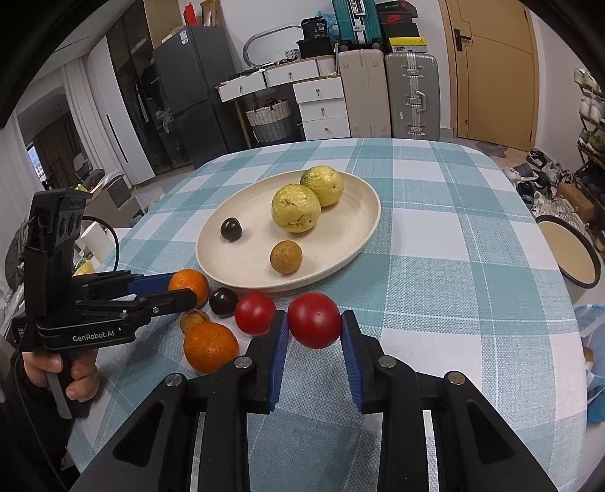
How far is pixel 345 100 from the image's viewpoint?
4.253 feet

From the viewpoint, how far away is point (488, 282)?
15.6 cm

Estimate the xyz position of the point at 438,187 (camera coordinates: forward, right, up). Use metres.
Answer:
(0.266, 0.166, 0.100)

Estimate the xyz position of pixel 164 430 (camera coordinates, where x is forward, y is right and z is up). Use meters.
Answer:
(0.040, -0.041, -0.046)

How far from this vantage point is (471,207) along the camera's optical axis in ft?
0.739

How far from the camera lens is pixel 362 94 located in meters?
1.230

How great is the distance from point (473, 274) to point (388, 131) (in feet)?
5.203

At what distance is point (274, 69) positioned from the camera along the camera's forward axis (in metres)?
1.202

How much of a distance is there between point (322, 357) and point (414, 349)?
0.064 meters

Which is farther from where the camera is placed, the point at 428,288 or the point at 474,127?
the point at 474,127

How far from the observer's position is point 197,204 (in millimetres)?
364

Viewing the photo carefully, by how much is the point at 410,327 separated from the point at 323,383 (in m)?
0.072

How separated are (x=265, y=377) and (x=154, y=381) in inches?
6.36

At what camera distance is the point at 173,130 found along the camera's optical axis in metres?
1.823

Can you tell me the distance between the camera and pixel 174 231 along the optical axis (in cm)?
32.1

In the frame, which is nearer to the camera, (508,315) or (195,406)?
(195,406)

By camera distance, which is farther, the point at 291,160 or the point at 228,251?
the point at 291,160

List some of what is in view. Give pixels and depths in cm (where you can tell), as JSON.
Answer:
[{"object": "round stool", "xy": [571, 250]}, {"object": "brown longan", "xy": [286, 256], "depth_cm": 18.7}, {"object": "small brownish fruit", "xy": [194, 320]}, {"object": "cream plate", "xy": [352, 242]}, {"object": "dark plum", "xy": [231, 228], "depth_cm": 24.3}, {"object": "red tomato", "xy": [315, 320], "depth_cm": 11.3}]
